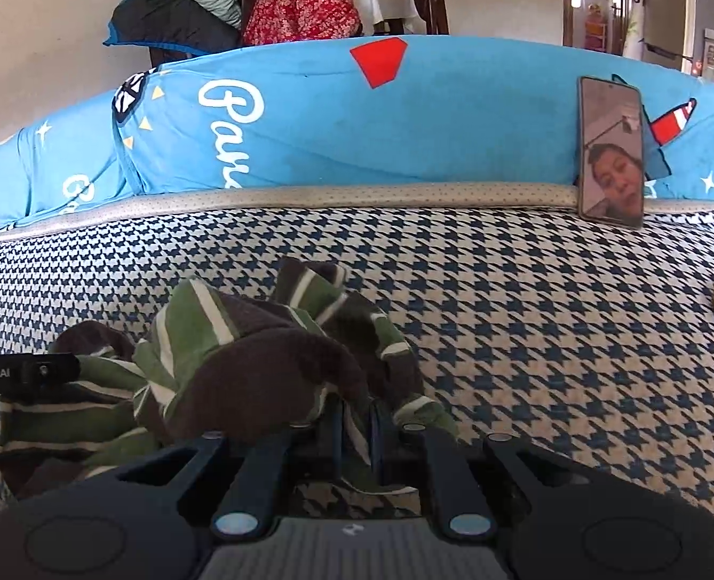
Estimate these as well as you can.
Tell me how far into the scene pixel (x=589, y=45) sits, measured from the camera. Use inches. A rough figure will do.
133 in
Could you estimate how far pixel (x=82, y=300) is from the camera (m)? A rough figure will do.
0.35 m
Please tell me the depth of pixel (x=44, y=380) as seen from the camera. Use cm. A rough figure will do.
16 cm
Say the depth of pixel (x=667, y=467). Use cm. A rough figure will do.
16 cm
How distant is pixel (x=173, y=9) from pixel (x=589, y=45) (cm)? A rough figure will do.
444 cm
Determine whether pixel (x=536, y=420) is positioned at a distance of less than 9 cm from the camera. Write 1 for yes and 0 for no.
0
